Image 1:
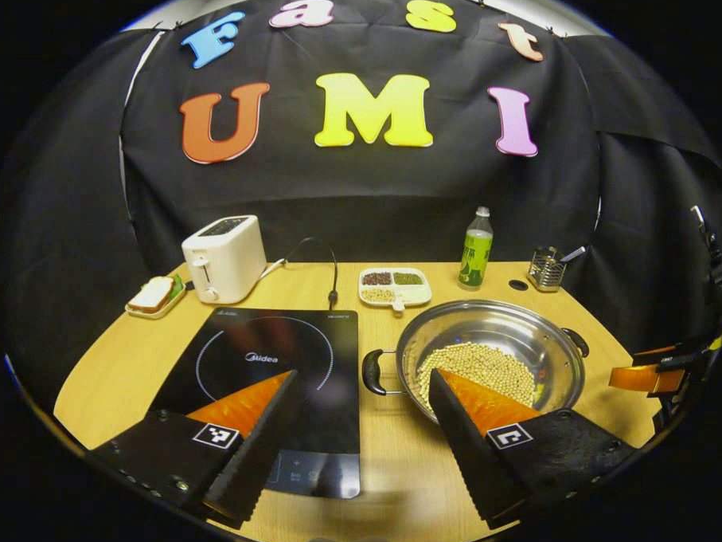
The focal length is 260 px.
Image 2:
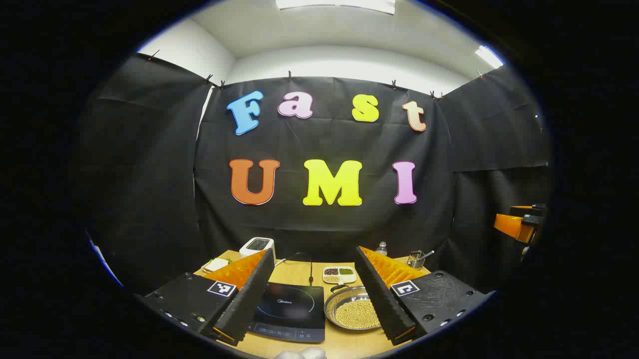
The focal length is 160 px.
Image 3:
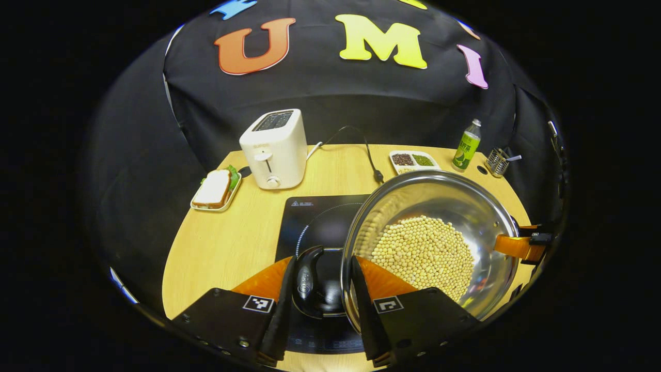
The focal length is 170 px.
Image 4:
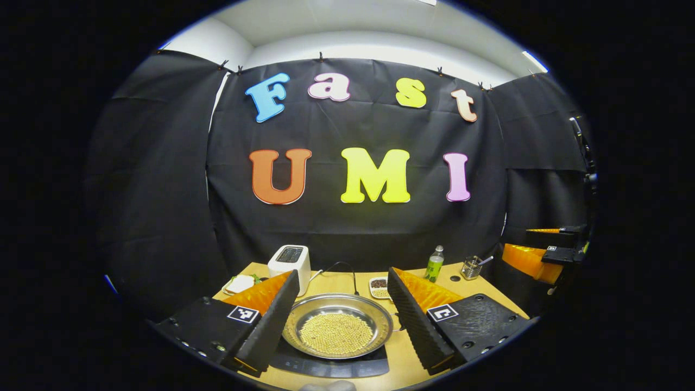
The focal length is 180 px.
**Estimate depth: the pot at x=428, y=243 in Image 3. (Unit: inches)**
7.1

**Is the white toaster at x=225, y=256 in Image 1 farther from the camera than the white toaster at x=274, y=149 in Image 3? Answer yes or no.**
yes

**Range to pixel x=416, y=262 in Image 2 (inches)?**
22.5

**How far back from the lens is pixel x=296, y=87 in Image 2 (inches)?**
36.1

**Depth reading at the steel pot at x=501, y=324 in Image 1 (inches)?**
14.1

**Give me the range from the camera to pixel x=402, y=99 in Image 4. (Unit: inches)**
30.2

